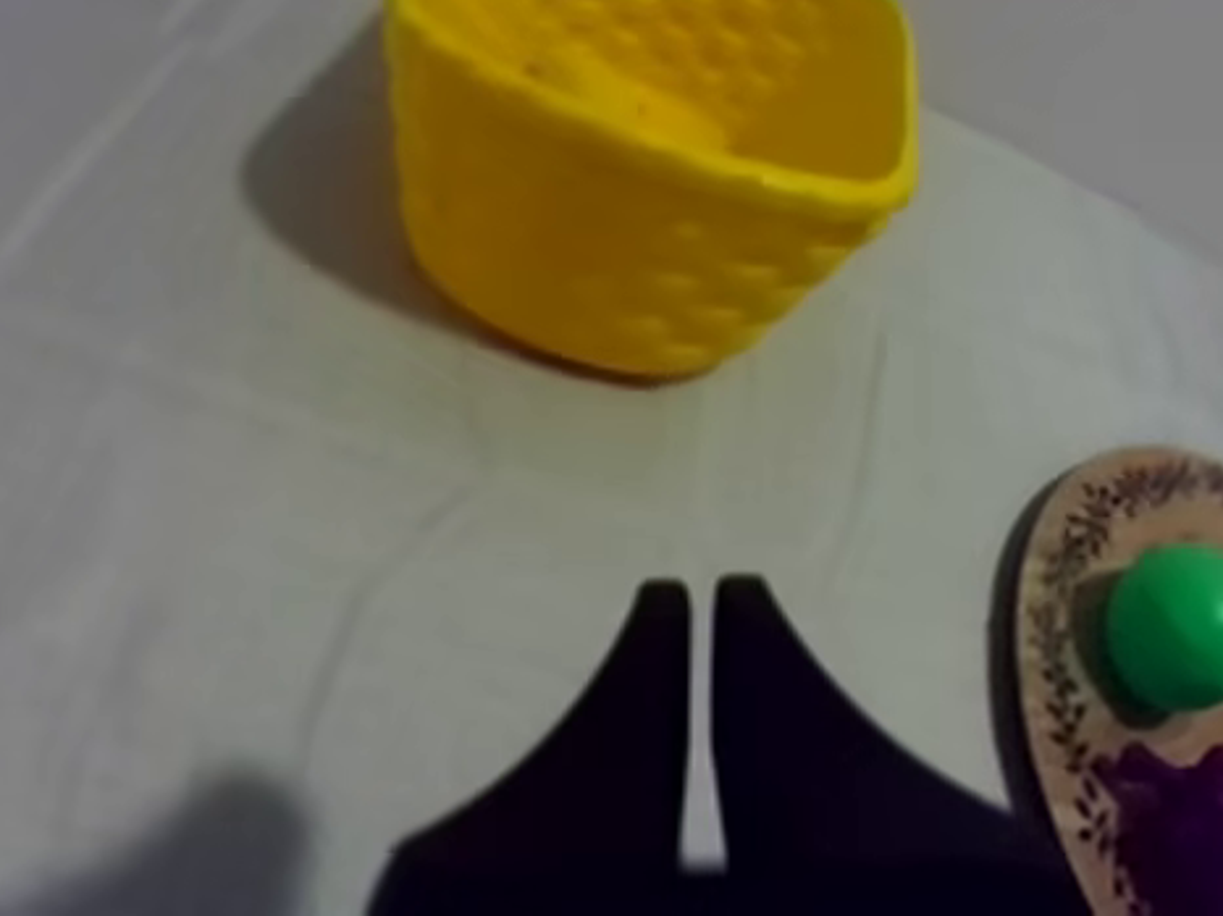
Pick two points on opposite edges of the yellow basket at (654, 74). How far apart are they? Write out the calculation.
Real span ≈ 18.1 cm
Opposite edges: (397, 152), (914, 152)
Span in the image = 914 − 397 = 517 px
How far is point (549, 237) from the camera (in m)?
0.326
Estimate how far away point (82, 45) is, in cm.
40.8
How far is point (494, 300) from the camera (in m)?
0.362
